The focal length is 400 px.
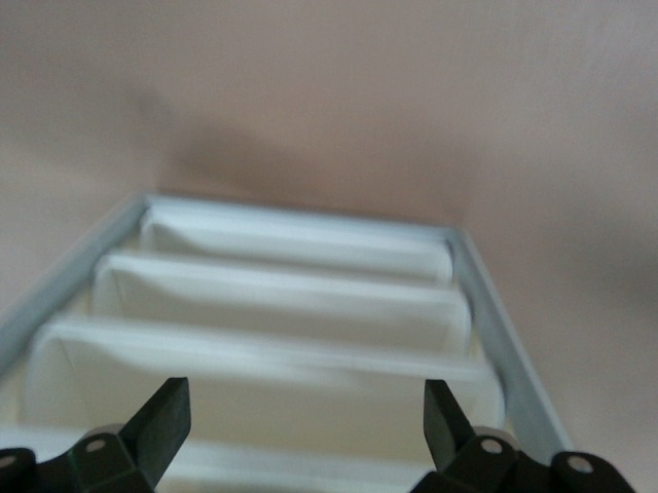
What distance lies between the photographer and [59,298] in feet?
0.758

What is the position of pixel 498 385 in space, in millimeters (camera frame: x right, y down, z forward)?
(93, 76, 223)

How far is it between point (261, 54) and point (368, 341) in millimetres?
221

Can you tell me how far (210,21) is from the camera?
26.9cm

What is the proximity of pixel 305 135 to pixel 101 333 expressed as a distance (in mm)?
194

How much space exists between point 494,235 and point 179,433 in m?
0.293

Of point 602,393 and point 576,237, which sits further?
point 602,393

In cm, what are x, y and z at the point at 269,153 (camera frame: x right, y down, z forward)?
(-5.0, -7.8, 31.8)

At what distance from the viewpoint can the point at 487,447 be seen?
0.343 ft

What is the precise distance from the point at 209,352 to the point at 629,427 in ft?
1.733

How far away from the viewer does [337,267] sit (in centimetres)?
34.6

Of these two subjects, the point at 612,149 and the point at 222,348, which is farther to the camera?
the point at 612,149

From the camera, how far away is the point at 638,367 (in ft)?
1.384

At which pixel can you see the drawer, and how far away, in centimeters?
[308,460], 17.9 centimeters

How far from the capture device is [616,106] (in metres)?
0.282

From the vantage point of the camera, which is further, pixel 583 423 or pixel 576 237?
pixel 583 423

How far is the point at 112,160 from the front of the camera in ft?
1.083

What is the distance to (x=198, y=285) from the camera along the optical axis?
0.280 metres
